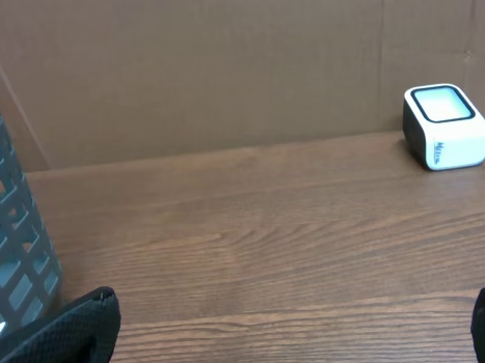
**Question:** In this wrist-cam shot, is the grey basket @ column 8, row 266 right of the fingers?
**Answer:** No.

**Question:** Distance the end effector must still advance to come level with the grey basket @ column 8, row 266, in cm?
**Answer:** 13.0 centimetres.

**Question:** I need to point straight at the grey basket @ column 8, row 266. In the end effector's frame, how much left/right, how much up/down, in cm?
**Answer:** Left 21.3 centimetres, down 9.2 centimetres.

